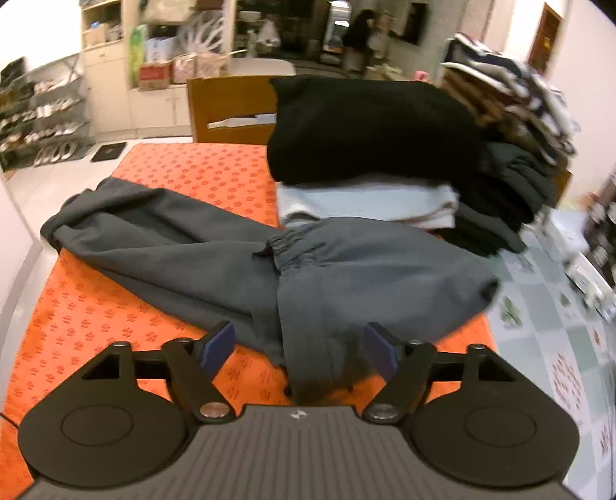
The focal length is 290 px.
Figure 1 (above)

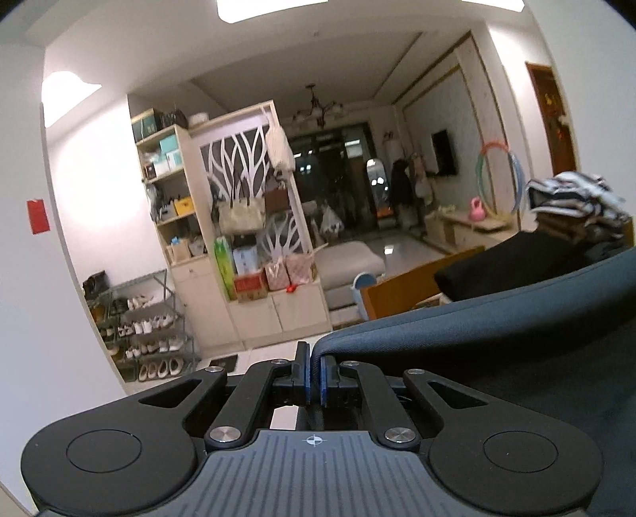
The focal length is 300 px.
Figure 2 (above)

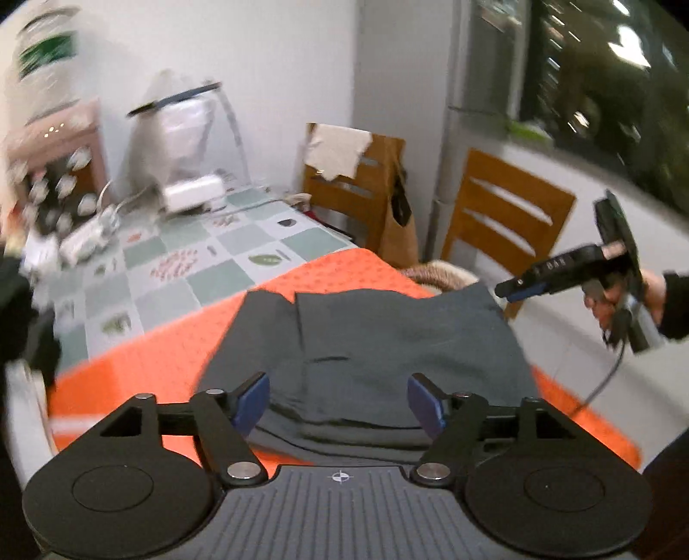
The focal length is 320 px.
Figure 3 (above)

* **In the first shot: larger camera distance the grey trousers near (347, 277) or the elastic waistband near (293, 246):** the elastic waistband
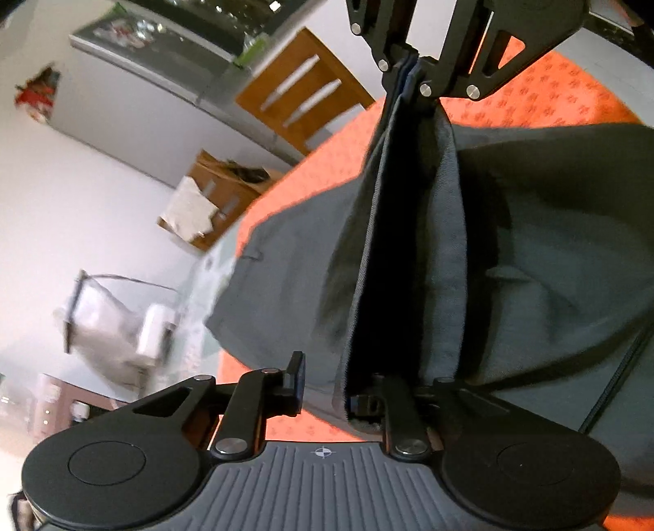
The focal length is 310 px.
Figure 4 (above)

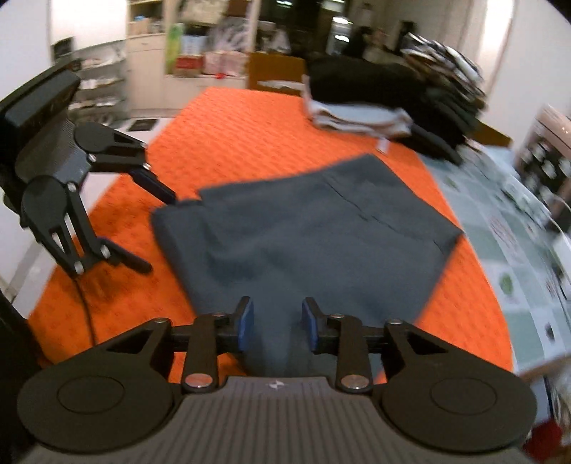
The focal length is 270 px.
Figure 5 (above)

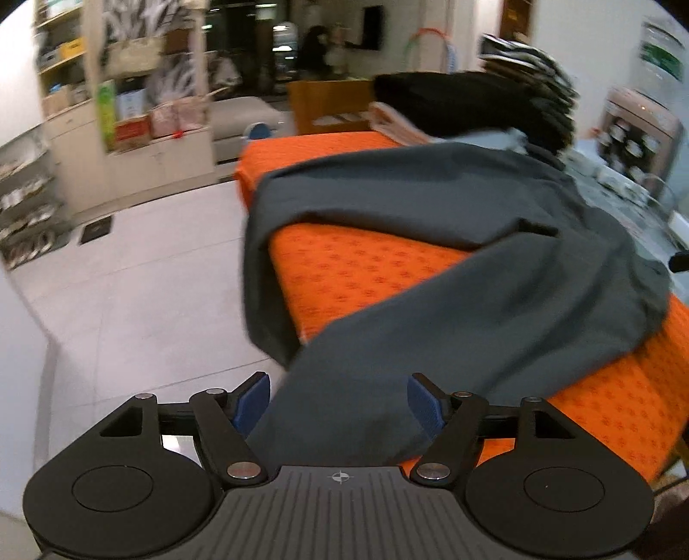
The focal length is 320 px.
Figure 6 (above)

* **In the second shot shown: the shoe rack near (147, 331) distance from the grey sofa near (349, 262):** 1.898 meters
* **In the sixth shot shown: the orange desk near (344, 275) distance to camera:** 0.311 meters
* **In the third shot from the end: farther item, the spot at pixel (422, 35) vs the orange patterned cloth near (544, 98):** the spot at pixel (422, 35)
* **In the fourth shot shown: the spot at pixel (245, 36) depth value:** 1.234 meters
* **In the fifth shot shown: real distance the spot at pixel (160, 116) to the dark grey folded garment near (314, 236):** 2.625 meters
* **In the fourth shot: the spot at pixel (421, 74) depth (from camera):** 0.112 meters
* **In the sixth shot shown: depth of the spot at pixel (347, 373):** 0.226 meters
